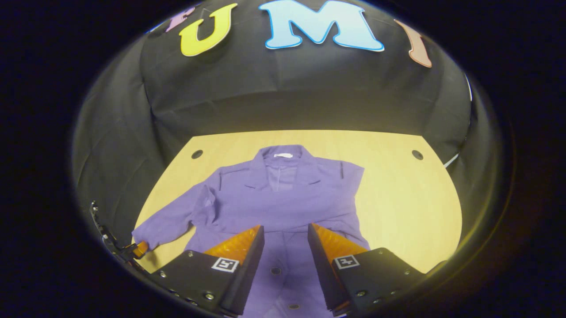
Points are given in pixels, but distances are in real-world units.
What is the direct line distance between the spot at (298, 91) and the spot at (385, 143)? 380 millimeters.
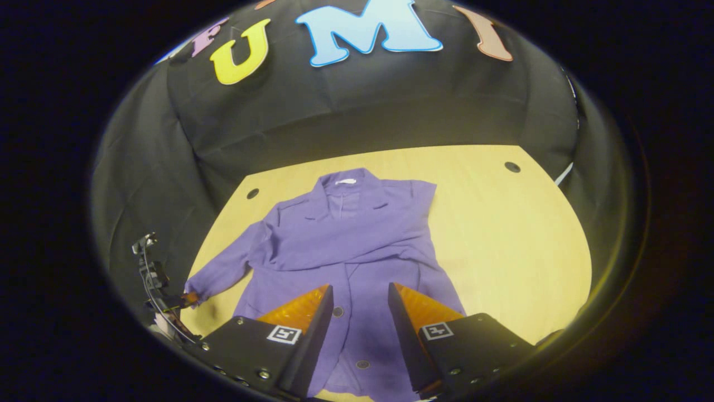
What is the direct line distance between the spot at (220, 271) and the spot at (329, 235)? 320 millimeters.
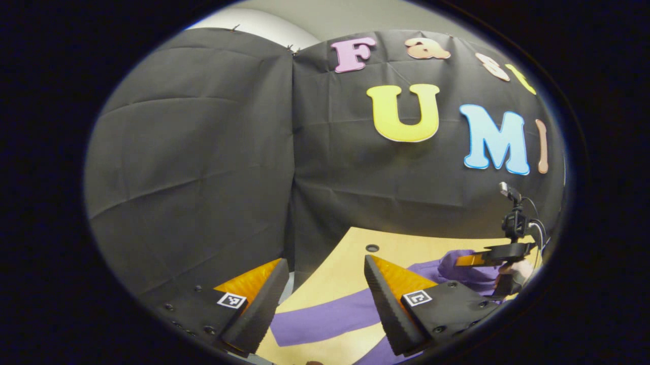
What is the direct line distance between the spot at (190, 212) and the spot at (300, 174)? 599 millimeters.
